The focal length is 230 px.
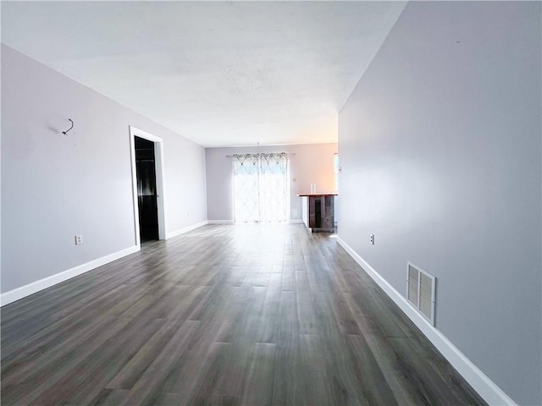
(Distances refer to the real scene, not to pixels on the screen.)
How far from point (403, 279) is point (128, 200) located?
4.06 metres

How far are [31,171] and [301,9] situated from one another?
301 cm

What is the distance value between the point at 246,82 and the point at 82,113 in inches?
86.0

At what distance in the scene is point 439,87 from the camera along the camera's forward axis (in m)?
1.37

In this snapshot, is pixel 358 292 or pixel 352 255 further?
pixel 352 255

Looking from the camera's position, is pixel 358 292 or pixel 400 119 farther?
pixel 358 292

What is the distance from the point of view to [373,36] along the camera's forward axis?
212cm

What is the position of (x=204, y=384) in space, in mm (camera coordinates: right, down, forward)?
(-343, 938, 1188)

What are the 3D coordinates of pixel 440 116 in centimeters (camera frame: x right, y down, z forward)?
(101, -52, 137)

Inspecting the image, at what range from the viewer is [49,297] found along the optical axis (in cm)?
226

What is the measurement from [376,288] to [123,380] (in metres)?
2.13

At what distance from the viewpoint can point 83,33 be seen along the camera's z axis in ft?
6.68

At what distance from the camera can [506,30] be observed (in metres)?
0.94

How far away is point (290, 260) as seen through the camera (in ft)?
11.0

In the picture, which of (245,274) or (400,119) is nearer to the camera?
(400,119)

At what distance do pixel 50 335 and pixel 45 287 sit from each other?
46.2 inches

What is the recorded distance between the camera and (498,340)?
100 centimetres

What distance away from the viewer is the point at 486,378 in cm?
106

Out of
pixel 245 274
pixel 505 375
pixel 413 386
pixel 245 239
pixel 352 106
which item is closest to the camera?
pixel 505 375

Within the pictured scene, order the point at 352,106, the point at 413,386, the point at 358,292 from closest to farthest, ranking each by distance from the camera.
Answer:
the point at 413,386, the point at 358,292, the point at 352,106

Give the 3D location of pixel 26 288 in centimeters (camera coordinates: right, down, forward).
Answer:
(-243, 85, 229)

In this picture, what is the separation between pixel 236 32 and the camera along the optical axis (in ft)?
6.75

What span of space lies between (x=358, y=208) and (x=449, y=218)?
5.89 ft
